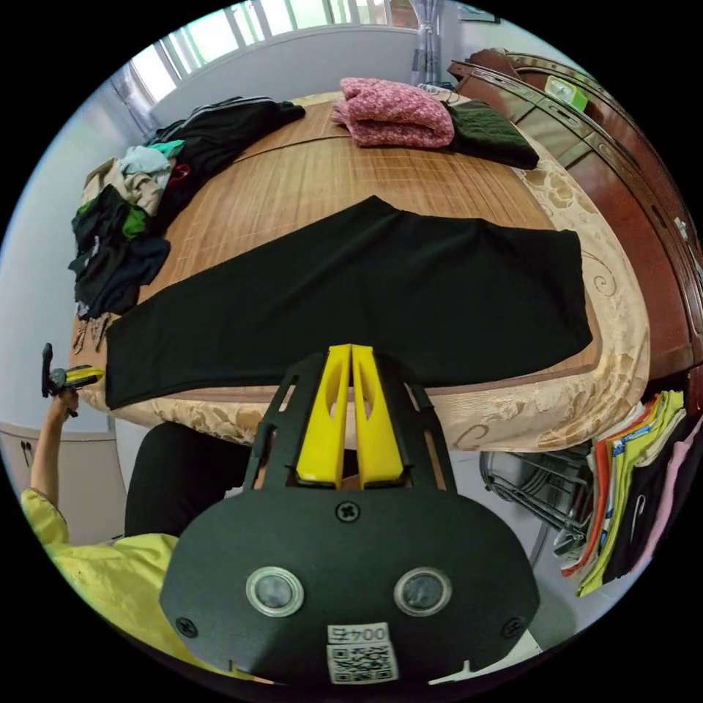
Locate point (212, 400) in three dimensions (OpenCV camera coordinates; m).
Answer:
(-0.233, 0.074, 0.301)

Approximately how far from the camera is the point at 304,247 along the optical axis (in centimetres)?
32.8

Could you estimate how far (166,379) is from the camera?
30.5cm

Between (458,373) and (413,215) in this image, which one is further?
(413,215)

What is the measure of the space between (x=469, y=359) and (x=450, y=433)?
0.11m

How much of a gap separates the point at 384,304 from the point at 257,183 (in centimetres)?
50.3

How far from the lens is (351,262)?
1.025ft

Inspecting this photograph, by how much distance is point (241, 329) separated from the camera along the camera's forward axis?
1.013 ft

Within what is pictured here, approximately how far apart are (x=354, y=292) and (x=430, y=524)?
29.9 cm

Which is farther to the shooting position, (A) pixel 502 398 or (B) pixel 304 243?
(B) pixel 304 243

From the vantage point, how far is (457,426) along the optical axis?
0.26 meters

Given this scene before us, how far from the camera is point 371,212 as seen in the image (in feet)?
1.07

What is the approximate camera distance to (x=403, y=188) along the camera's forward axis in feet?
1.17

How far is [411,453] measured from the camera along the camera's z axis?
0.211 feet

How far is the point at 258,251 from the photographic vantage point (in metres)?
0.34

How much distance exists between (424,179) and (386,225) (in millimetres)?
226

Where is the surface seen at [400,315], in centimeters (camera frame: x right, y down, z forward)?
(7.4, -6.1, 29.0)

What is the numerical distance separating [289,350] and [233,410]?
140 millimetres

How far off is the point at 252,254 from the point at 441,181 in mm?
464

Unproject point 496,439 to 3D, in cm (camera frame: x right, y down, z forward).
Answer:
(24.8, 13.8, 27.9)

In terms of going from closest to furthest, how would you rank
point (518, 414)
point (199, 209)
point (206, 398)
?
1. point (518, 414)
2. point (206, 398)
3. point (199, 209)

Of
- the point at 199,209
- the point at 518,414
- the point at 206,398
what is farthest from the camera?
the point at 199,209
